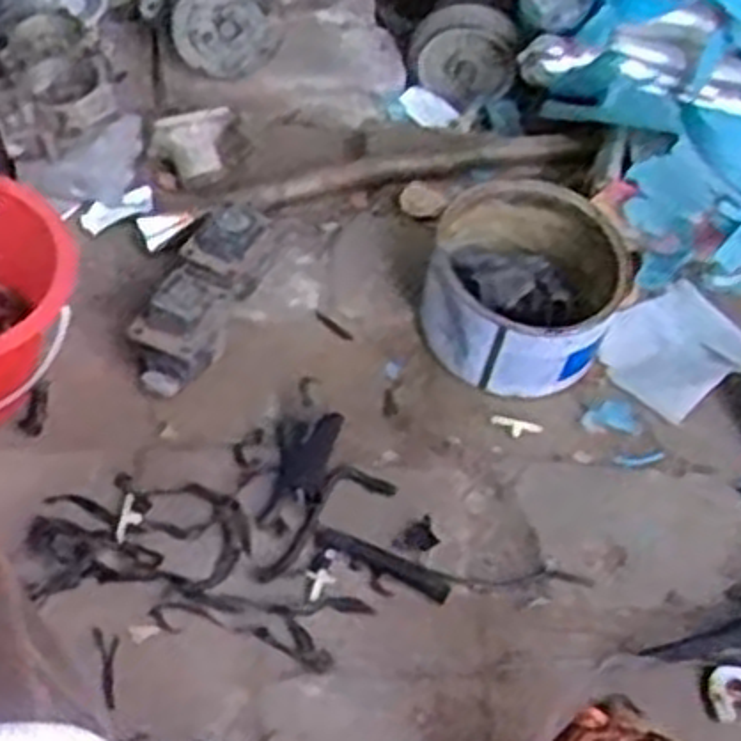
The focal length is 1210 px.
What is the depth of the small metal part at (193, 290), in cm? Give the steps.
Edges: (258, 211), (143, 387)
Real size ≈ 16.4 cm
Apparent size = √((258 - 143)² + (387 - 211)²) = 210 px
Distance = focal length · real size / apparent size = 1210 · 16.4 / 210 = 94.5 cm
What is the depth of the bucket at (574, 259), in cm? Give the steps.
Edges: (525, 179), (525, 399)
Real size ≈ 17.8 cm
Apparent size = 399 - 179 = 220 px
Distance = focal length · real size / apparent size = 1210 · 17.8 / 220 = 97.9 cm
